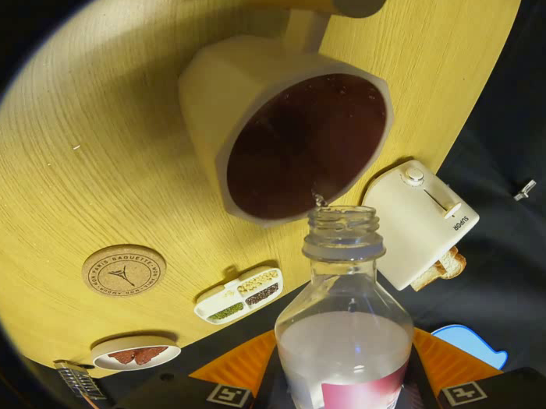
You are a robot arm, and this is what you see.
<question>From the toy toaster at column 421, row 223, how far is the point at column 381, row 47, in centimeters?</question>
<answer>26.0 centimeters</answer>
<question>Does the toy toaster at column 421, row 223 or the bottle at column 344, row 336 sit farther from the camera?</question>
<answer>The toy toaster</answer>
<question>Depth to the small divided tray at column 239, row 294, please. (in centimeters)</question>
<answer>37.1 centimeters</answer>
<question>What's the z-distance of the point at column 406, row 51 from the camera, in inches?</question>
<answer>7.8 inches</answer>
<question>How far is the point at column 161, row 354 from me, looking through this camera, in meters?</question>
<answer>0.376 meters</answer>
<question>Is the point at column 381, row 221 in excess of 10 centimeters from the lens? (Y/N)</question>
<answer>Y</answer>
